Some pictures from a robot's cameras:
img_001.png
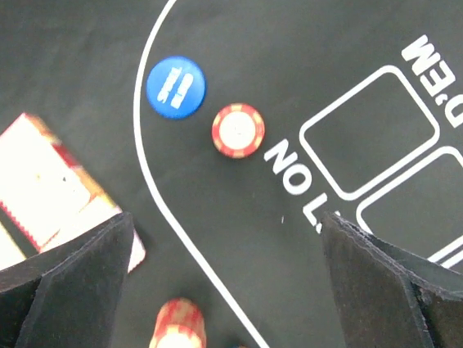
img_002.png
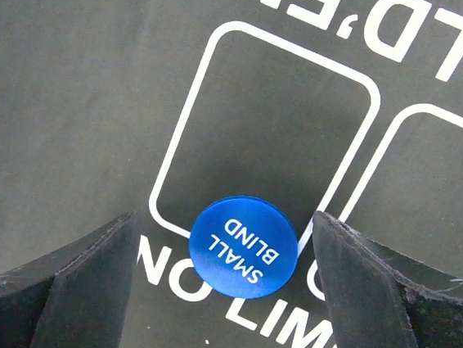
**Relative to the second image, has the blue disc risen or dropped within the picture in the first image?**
Risen.

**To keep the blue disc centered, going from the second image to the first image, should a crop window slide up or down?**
Up.

